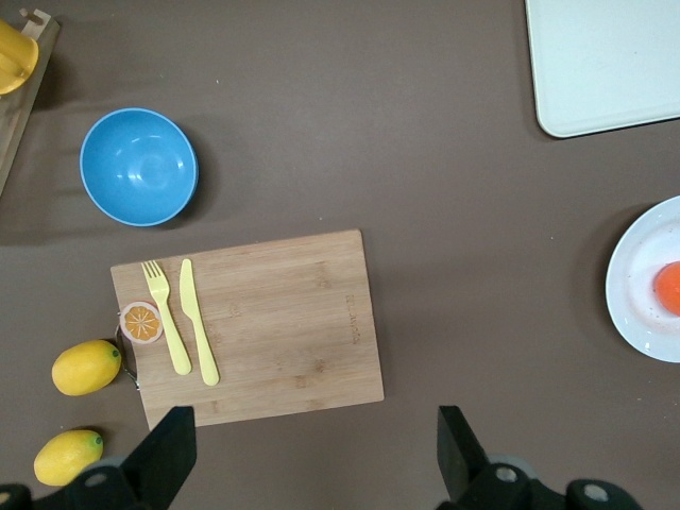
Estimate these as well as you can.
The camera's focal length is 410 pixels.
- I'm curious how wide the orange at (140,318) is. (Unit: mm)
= 54
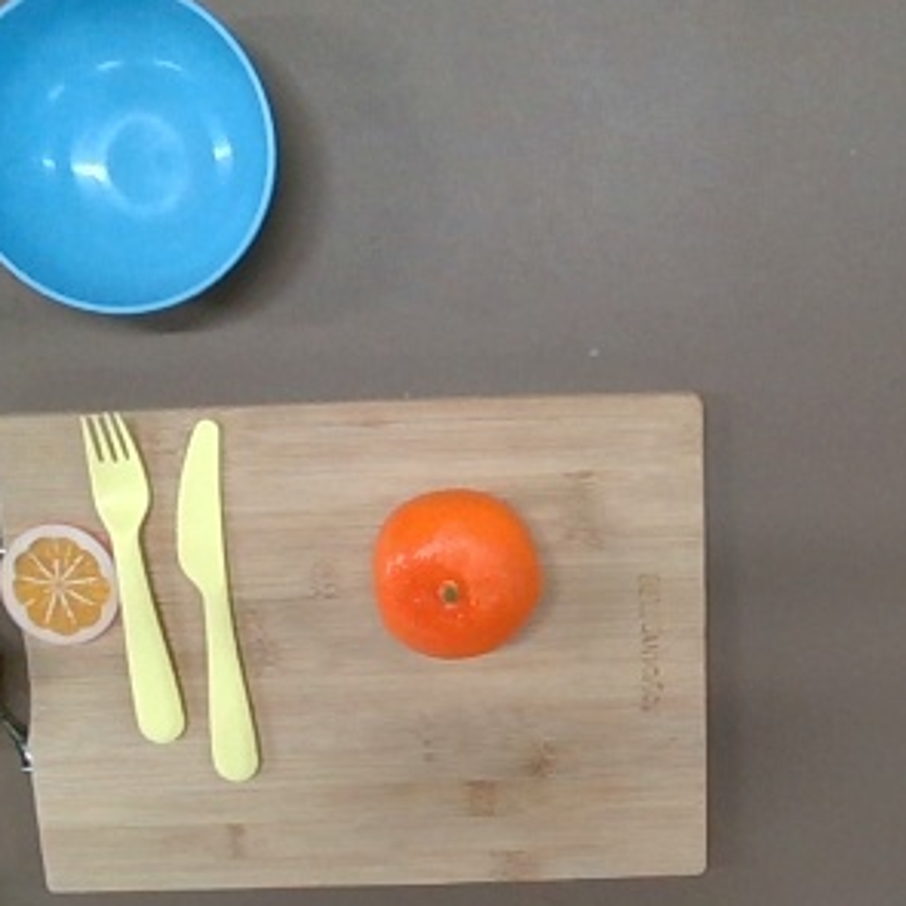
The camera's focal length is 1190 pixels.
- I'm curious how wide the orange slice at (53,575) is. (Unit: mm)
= 54
